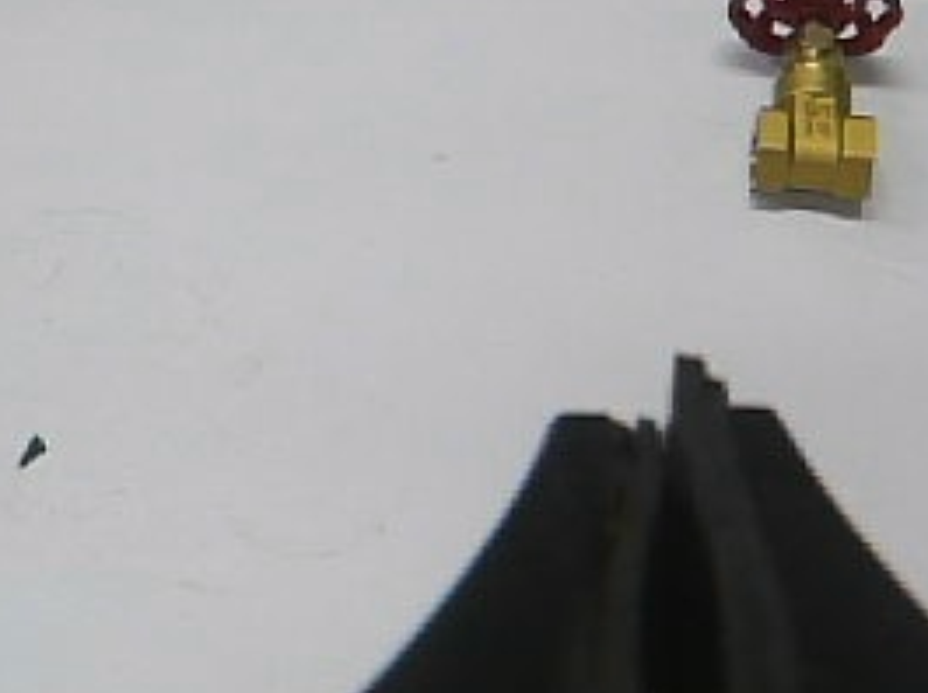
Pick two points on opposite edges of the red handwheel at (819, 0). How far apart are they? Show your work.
Physical size ≈ 5.0 cm
Edges: (733, 0), (898, 0)
Size in pixels = 898 - 733 = 165 px
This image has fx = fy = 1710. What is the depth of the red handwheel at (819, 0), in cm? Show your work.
Distance = focal length * physical size / size in pixels = 1710 * 5.0 / 165 = 51.8 cm
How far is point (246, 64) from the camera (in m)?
0.514
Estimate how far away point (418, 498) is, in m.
0.408
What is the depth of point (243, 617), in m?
0.381
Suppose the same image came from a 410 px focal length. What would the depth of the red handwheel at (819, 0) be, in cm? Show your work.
Distance = focal length * physical size / size in pixels = 410 * 5.0 / 165 = 12.4 cm
